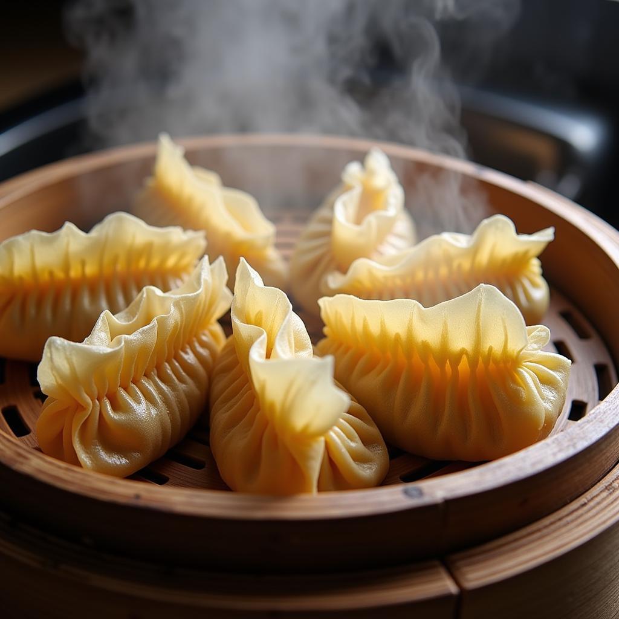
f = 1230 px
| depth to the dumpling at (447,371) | 400 mm |
